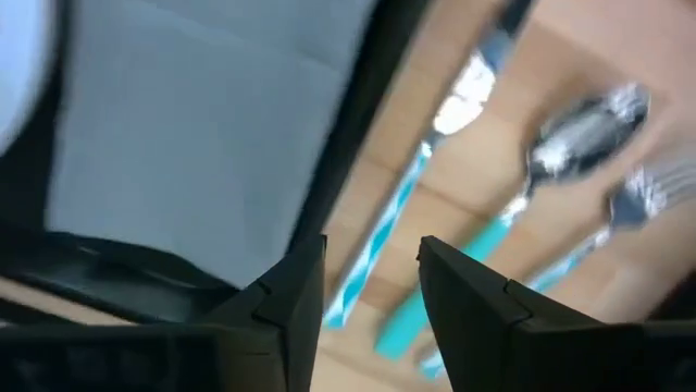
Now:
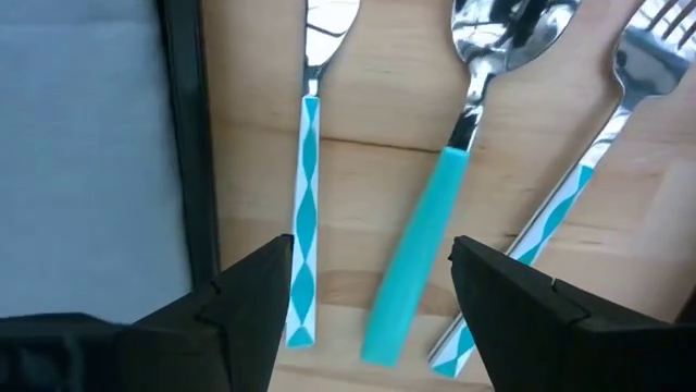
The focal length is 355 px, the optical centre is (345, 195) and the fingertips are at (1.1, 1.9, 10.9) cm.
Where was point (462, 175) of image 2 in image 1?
[501, 239]
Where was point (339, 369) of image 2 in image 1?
[354, 354]
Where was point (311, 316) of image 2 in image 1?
[350, 307]
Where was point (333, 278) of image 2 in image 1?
[375, 282]
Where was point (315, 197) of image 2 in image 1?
[394, 222]
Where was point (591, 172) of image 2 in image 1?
[576, 263]
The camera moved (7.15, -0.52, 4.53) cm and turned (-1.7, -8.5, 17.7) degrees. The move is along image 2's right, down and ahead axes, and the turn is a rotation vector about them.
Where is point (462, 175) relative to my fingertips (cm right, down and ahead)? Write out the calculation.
In image 1: (501, 239)
Lens distortion: small
With the camera's turn undone = (501, 239) rotated by (1.7, 8.5, -17.7) degrees = (573, 170)
Disparity in x = 573 - 462 = 111 px
Pixels from centre = 573 - 345 = 228 px
Depth = (focal length * move right - pixels from centre * move ahead) / disparity = (355 * 7.15 - 228 * 4.53) / 111 = (2538.25 - 1032.84) / 111 = 1505.41 / 111 = 13.6 cm
Right of the camera = (x - centre x) * depth / focal length = (462 - 345) * 13.6 / 355 = 4.5 cm
Down from the camera = (y - centre y) * depth / focal length = (175 - 195) * 13.6 / 355 = -0.8 cm
Offset = (right, down, depth) - fingertips = (4.5, -0.8, 13.6) - (1.1, 1.9, 10.9) = (3.4, -2.7, 2.7) cm
If I closed now, would that point be between the fingertips? no
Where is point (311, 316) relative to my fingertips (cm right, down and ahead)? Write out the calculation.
In image 1: (350, 307)
Lens distortion: small
With the camera's turn undone = (350, 307) rotated by (1.7, 8.5, -17.7) degrees = (435, 283)
Disparity in x = 435 - 311 = 124 px
Pixels from centre = 435 - 345 = 90 px
Depth = (focal length * move right - pixels from centre * move ahead) / disparity = (355 * 7.15 - 90 * 4.53) / 124 = (2538.25 - 407.7) / 124 = 2130.55 / 124 = 17.2 cm
Right of the camera = (x - centre x) * depth / focal length = (311 - 345) * 17.2 / 355 = -1.6 cm
Down from the camera = (y - centre y) * depth / focal length = (316 - 195) * 17.2 / 355 = 5.9 cm
Offset = (right, down, depth) - fingertips = (-1.6, 5.9, 17.2) - (1.1, 1.9, 10.9) = (-2.7, 4.0, 6.3) cm
If I closed now, would that point be between the fingertips? no
